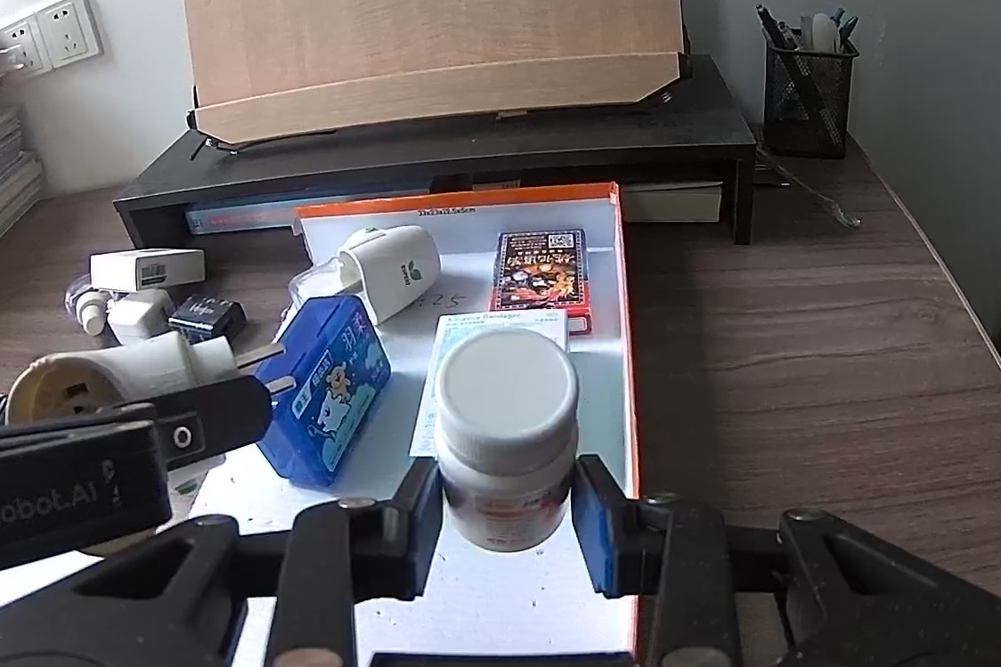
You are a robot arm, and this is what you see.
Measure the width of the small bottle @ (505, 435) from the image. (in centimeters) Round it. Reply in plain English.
Side to side, the width of the small bottle @ (505, 435) is about 3 cm.
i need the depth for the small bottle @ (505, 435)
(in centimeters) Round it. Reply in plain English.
The small bottle @ (505, 435) is at a depth of 11 cm.
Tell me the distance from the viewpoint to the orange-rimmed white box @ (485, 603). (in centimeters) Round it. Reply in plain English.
The depth of the orange-rimmed white box @ (485, 603) is 26 cm.
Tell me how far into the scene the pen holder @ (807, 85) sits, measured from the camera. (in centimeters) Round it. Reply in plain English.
Along the camera's viewing axis, the pen holder @ (807, 85) is 48 cm out.
